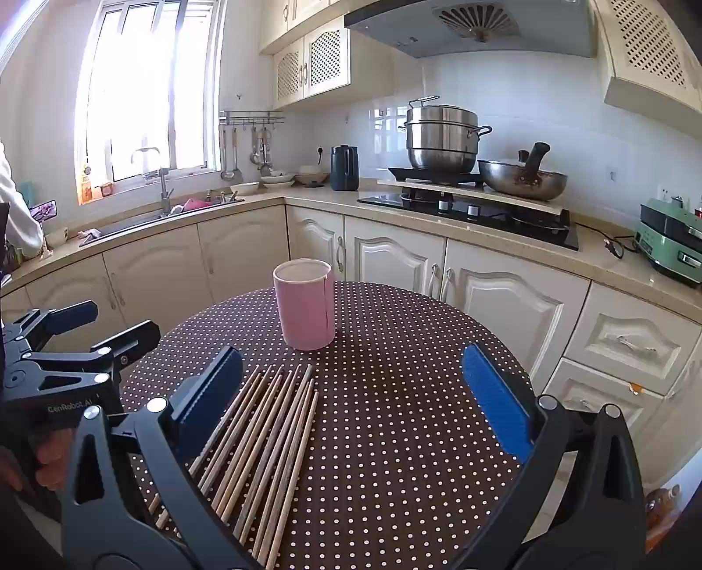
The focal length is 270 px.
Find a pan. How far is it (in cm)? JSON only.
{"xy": [522, 181], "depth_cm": 62.9}
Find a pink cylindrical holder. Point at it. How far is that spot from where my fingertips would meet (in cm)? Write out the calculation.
Where the fingertips would meet: pixel (355, 344), depth ≈ 12.9 cm
Pink cylindrical holder: pixel (313, 325), depth ≈ 36.7 cm
Forward = object depth - fingertip depth = 36.7 - 12.9 = 23.8 cm
Right of the fingertips ≈ -5.7 cm
Down from the fingertips ≈ 4.0 cm
Straight-line distance = √(forward² + right² + down²) = √(23.8² + (-5.7)² + 4.0²) = 24.8 cm
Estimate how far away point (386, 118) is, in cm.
136.7
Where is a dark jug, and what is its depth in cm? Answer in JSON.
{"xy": [345, 157], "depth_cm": 125.4}
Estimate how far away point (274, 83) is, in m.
1.46
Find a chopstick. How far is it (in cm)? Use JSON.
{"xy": [313, 408], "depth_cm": 27.7}
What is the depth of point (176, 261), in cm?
93.2
